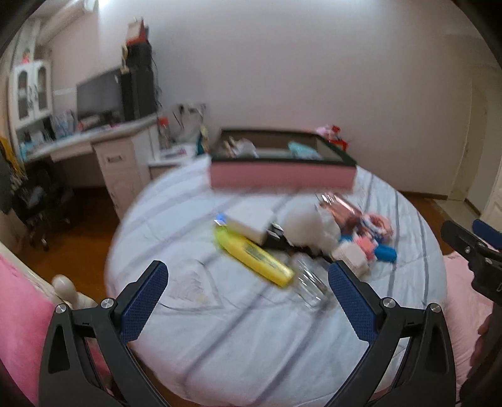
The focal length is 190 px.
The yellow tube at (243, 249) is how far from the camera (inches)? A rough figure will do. 8 in.
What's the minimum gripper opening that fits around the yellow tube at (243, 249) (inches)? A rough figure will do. 1 in.
